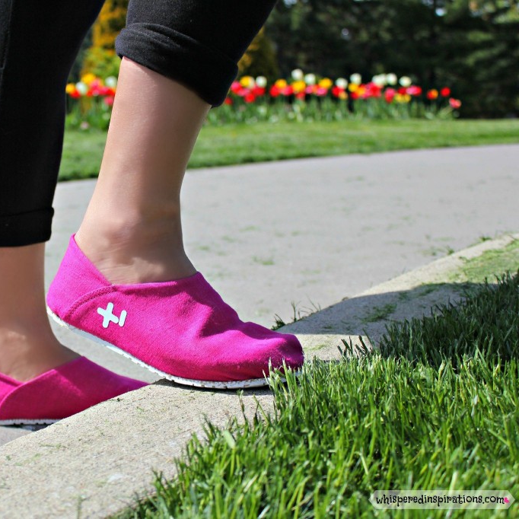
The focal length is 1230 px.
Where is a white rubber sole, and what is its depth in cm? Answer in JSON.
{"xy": [160, 374], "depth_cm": 121.0}
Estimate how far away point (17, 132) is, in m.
1.21
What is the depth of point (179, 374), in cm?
119.6
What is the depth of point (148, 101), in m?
1.18
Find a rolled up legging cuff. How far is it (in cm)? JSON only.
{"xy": [179, 59], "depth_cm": 116.0}
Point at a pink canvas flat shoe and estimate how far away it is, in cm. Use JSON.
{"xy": [170, 326], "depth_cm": 119.7}
